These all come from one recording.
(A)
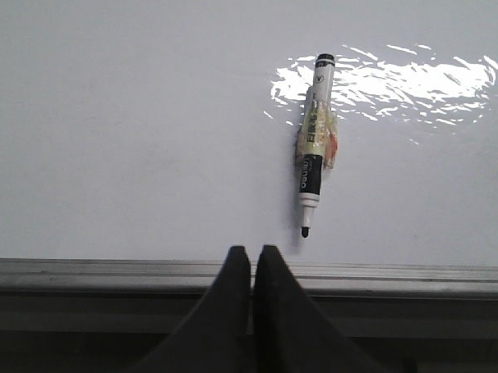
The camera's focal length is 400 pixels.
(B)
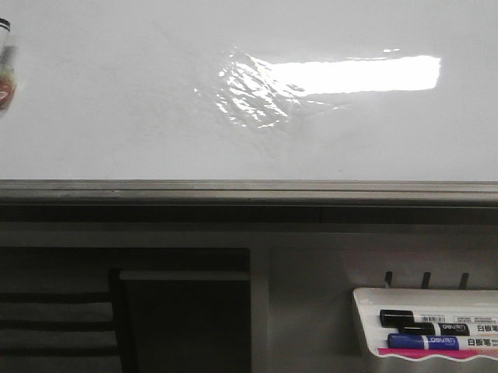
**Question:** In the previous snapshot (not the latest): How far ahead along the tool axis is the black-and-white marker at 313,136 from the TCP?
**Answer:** Approx. 17.1 centimeters.

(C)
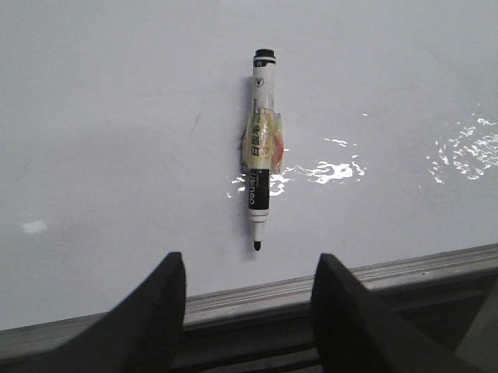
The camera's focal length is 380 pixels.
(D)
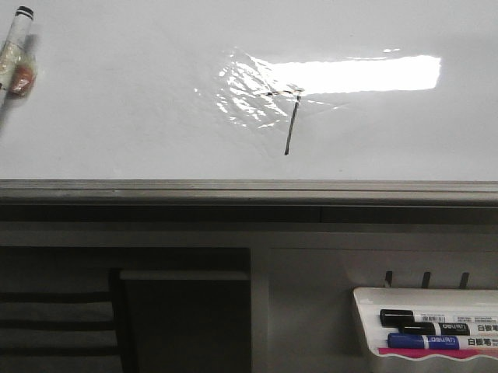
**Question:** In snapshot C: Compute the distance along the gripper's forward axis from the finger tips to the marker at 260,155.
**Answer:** 13.3 centimeters in the pointing direction.

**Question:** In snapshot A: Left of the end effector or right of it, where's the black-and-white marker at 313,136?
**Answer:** That's right.

